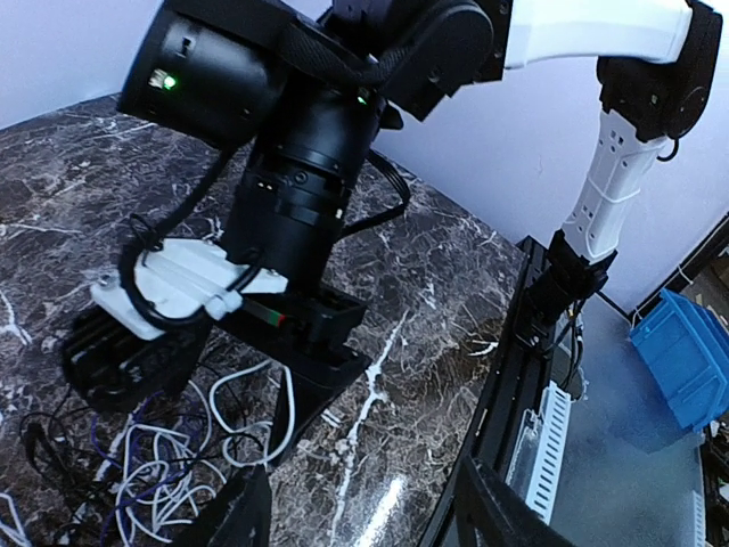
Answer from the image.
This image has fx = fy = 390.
Q1. camera to point [284, 60] distance pls
A1. The distance between the lens and point [284, 60] is 13.8 cm.

Q2. From the camera's point of view, which is nearer: point [180, 166] or point [119, 199]?
A2. Looking at point [180, 166] and point [119, 199], the camera sits closer to point [119, 199].

Q3. Is point [589, 238] farther from the camera than point [557, 113], or is it the other way around?
A3. Of point [589, 238] and point [557, 113], the more distant from the viewpoint is point [557, 113].

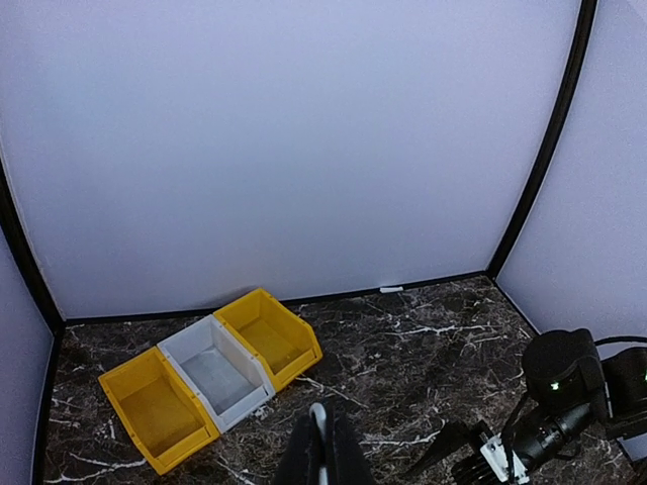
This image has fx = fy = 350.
Q4. camera to point [575, 260] distance pls
A4. The distance between the lens and point [575, 260] is 71.1 cm.

Q5. From the camera's point of view, which is nearer: point [557, 129] or point [340, 121]?
A5. Looking at point [557, 129] and point [340, 121], the camera sits closer to point [340, 121].

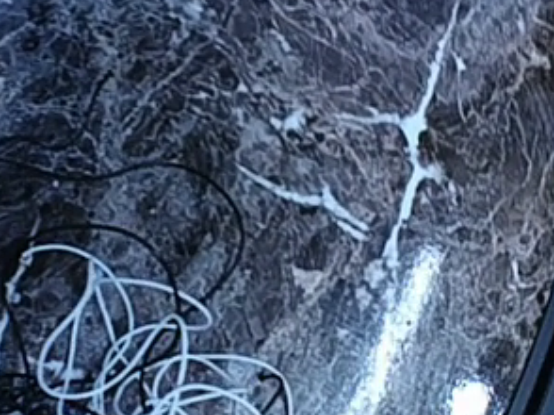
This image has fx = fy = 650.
Q6. camera to point [470, 174] distance pls
A6. The distance between the lens and point [470, 174] is 34.1 cm.

Q7. From the camera's point of view, which is nearer: point [144, 391] or point [372, 200]?
A7. Looking at point [144, 391] and point [372, 200], the camera sits closer to point [144, 391].

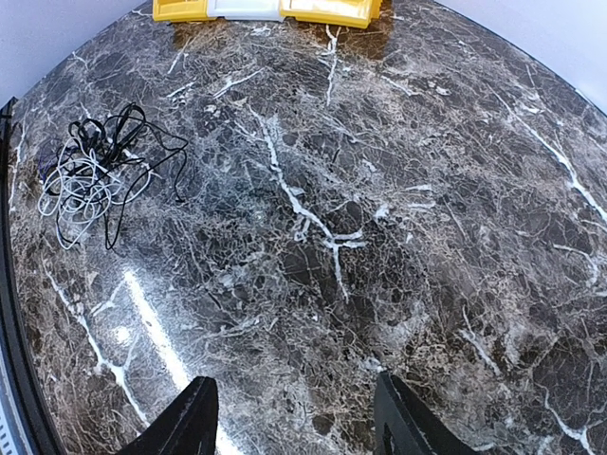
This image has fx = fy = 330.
Q8. camera to point [503, 170] distance pls
A8. The distance between the lens and point [503, 170] is 25.4 cm.

Q9. From the camera's point of view, which is nearer: point [119, 267] or point [423, 250]?
A9. Looking at point [119, 267] and point [423, 250], the camera sits closer to point [423, 250].

